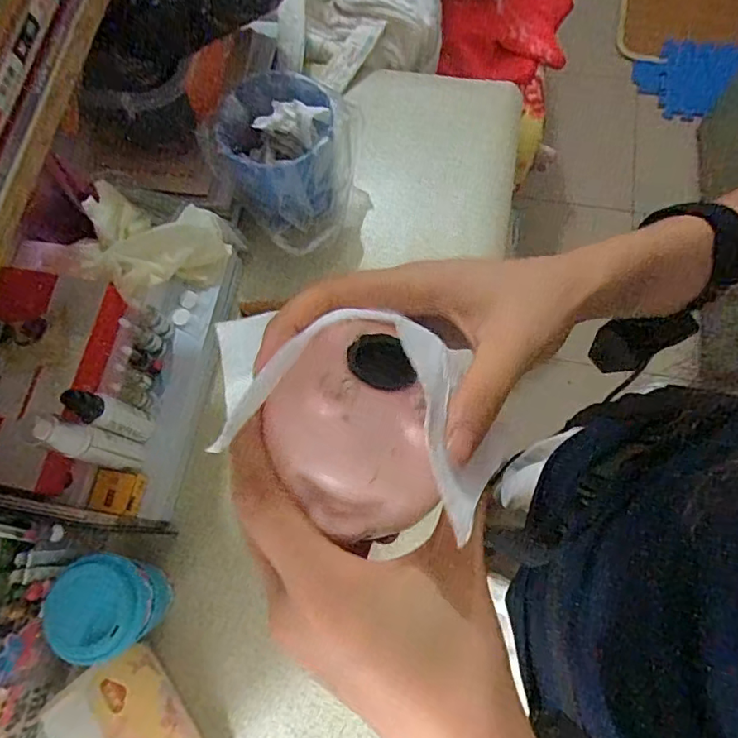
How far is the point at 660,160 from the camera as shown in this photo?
1.506 metres

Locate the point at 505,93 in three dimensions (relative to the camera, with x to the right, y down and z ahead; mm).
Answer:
(187, -378, 735)

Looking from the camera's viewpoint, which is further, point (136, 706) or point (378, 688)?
point (136, 706)

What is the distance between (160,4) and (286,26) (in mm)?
252

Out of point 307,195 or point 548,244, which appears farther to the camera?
point 548,244

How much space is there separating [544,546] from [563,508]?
0.101 feet

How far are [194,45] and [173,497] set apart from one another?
18.27 inches

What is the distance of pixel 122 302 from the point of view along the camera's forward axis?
535 millimetres

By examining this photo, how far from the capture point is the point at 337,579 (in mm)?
194

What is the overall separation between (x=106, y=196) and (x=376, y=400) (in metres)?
0.510

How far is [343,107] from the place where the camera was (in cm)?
59.3

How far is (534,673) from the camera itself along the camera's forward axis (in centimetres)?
36.3

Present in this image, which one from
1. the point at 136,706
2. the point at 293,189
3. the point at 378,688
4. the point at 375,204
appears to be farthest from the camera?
the point at 375,204

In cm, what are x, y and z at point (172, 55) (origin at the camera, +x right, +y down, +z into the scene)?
(-19.7, -31.5, 53.7)

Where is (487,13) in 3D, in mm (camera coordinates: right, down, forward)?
(192, -574, 863)

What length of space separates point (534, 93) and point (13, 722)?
1.105 meters

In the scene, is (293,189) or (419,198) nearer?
(293,189)

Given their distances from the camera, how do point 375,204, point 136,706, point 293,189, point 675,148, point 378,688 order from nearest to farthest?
point 378,688 < point 136,706 < point 293,189 < point 375,204 < point 675,148

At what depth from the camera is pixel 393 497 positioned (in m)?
0.208

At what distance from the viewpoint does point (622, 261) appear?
27.1cm

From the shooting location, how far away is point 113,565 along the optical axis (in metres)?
0.476

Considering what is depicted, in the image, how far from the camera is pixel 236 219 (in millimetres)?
637

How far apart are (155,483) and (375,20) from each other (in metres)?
0.663
